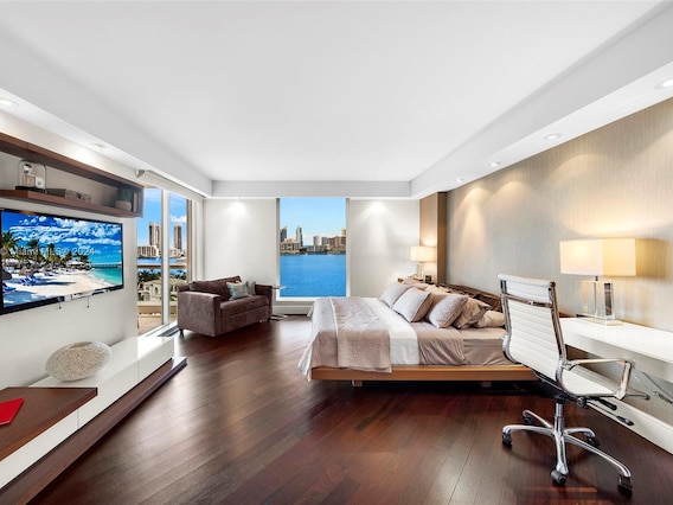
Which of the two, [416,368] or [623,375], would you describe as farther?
[416,368]

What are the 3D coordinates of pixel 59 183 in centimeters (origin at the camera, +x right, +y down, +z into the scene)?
(-245, -61, 239)

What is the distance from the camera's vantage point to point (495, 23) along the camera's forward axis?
64.2 inches

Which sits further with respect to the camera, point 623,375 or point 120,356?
point 120,356

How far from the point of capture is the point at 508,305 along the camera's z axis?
2267mm

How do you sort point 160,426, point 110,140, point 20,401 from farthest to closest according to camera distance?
point 110,140
point 160,426
point 20,401

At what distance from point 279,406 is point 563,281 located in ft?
9.65

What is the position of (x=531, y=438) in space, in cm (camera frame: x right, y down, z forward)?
(143, 137, 218)

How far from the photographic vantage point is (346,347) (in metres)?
2.69

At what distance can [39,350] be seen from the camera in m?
2.15

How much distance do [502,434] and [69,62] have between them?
13.2 feet

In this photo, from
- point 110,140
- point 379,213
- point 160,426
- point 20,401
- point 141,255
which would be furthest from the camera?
point 379,213

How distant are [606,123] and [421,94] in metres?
1.53

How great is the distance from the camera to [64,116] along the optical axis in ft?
6.65

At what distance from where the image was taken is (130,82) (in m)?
2.10

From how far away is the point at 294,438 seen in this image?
2062mm

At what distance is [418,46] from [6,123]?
2869 millimetres

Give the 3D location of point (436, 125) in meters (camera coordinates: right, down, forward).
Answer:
(1.04, -1.33, 3.04)

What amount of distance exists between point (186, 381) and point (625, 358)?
139 inches

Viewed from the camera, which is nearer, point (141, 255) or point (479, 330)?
point (479, 330)

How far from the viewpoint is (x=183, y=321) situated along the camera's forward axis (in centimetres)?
439

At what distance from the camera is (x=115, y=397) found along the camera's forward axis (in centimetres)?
224

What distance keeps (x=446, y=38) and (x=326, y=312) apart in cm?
278
